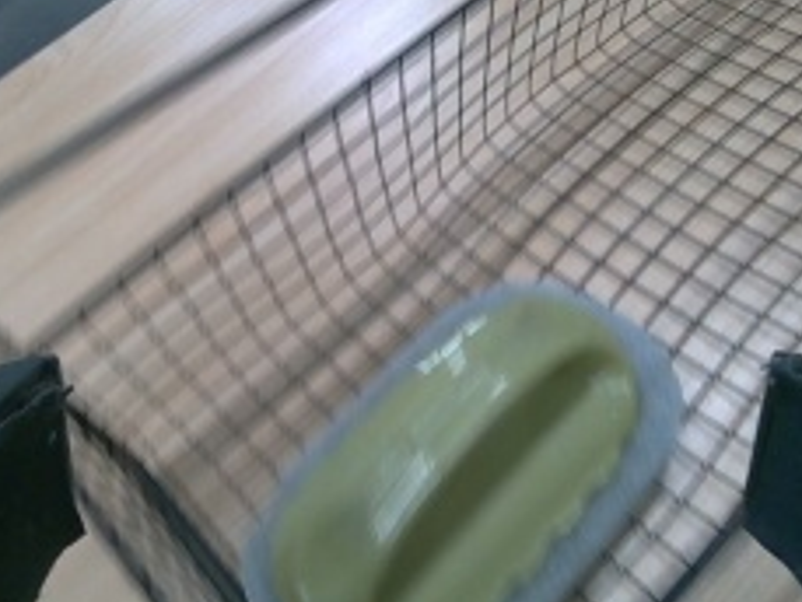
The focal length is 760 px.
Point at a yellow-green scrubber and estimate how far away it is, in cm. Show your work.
Pixel: (471, 481)
Edge pixels: (347, 406), (574, 587)
Size in the image = √((574 - 347)² + (587 - 406)²) = 290 px
True size ≈ 7.6 cm
Depth = focal length · true size / size in the image = 760 · 7.6 / 290 = 19.9 cm
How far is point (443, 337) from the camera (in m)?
0.224
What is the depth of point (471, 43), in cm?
32.9
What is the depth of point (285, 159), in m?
0.318
